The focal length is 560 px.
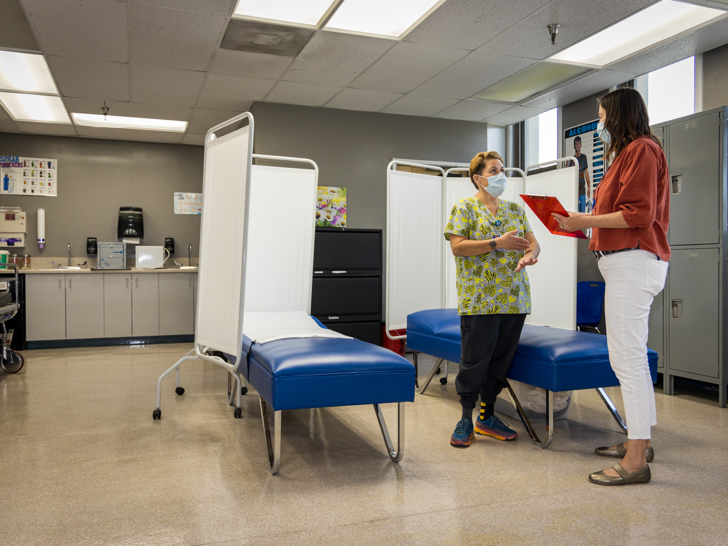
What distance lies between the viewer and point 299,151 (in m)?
5.69

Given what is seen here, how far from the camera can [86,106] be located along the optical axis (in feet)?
18.2

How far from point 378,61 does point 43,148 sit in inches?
184

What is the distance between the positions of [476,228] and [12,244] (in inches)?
242

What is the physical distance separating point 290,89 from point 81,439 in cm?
349

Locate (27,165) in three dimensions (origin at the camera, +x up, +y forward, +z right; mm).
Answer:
(1291, 6772, -4052)

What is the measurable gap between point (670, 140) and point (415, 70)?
2013mm

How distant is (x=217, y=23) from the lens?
3683 millimetres

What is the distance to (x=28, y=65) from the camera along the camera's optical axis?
453 cm

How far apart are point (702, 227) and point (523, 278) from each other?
183 cm

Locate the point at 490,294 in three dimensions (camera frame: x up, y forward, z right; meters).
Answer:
(-0.10, 2.63, 0.60)

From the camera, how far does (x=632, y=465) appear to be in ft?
7.29

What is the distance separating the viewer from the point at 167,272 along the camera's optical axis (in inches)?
258

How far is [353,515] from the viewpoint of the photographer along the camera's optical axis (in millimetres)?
1964

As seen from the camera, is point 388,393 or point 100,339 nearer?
point 388,393

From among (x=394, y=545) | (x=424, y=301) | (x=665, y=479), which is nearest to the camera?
(x=394, y=545)

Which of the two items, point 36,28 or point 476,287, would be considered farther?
point 36,28

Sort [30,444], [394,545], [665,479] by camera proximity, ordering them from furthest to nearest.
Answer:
1. [30,444]
2. [665,479]
3. [394,545]

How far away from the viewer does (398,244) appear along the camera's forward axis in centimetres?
400

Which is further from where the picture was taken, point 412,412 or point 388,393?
point 412,412

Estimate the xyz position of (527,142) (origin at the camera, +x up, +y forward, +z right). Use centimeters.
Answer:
(147, 633, 185)

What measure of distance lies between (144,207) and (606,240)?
6.31 m

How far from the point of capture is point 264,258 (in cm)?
373
